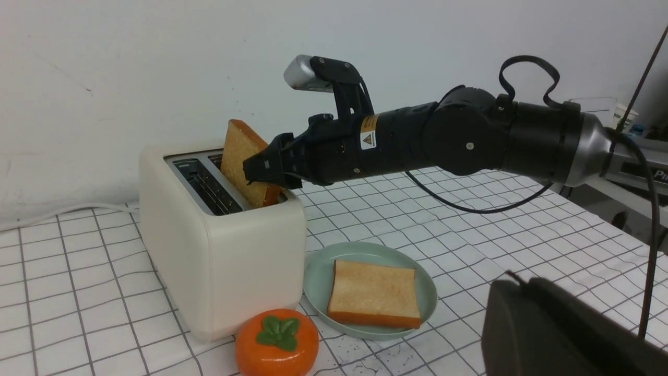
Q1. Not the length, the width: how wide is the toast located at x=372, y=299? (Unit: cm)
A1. 10.8 cm.

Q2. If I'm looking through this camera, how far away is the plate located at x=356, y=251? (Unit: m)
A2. 0.710 m.

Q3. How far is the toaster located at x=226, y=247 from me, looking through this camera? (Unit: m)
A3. 0.465 m.

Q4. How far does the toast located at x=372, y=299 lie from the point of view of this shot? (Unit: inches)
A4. 23.0 in.

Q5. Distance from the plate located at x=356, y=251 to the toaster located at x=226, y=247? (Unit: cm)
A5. 28.3 cm.

